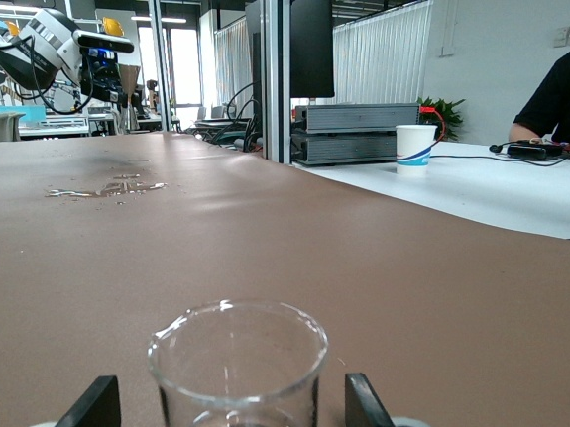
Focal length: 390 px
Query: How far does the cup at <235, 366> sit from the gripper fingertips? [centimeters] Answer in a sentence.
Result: The cup at <235, 366> sits 2.1 cm from the gripper's fingertips.
